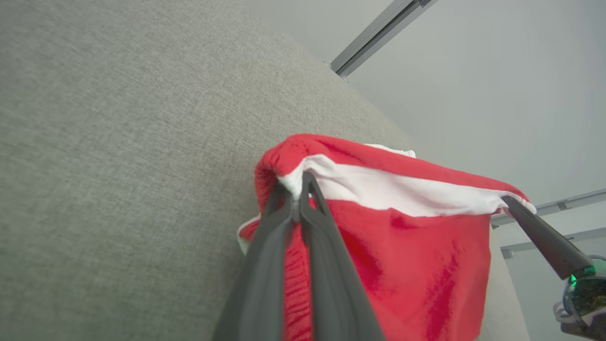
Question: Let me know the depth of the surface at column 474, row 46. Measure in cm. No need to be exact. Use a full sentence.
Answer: The depth of the surface at column 474, row 46 is 53 centimetres.

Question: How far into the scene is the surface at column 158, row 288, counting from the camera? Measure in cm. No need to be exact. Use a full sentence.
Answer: The z-distance from the camera to the surface at column 158, row 288 is 10 centimetres.

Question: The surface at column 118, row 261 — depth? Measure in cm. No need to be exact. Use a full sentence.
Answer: The surface at column 118, row 261 sits 10 centimetres from the camera.

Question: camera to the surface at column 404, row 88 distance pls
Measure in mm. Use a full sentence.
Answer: Relative to the camera, the surface at column 404, row 88 sits at a depth of 647 millimetres.

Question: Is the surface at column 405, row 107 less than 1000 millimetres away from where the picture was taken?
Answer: yes

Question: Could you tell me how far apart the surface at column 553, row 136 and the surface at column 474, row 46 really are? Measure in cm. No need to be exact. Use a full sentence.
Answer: A string stretched from the surface at column 553, row 136 to the surface at column 474, row 46 would measure 44 centimetres.

